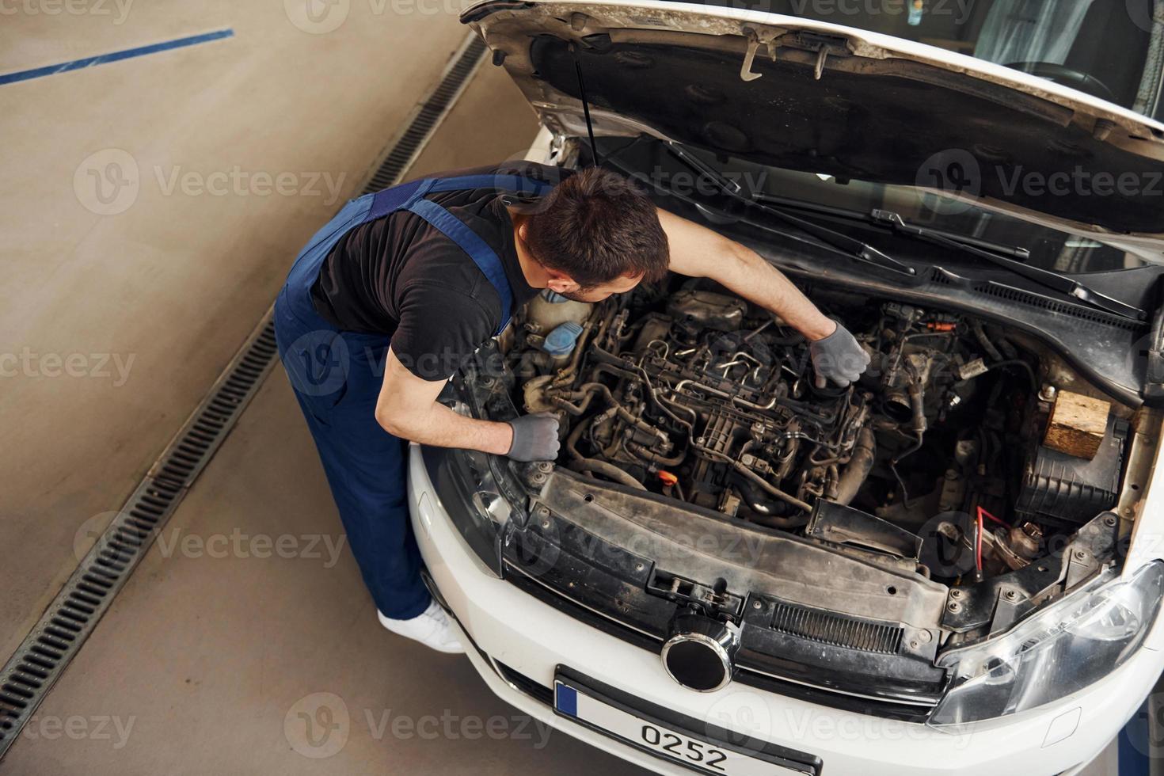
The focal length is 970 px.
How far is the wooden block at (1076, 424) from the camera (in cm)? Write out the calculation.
Edge pixels: (1086, 395), (1070, 456)
Actual size ≈ 14.8 cm
Size in pixels = √((1086 − 1070)² + (456 − 395)²) = 63 px
Distance from the camera = focal length × actual size ÷ size in pixels = 970 × 14.8 ÷ 63 = 227.9 cm
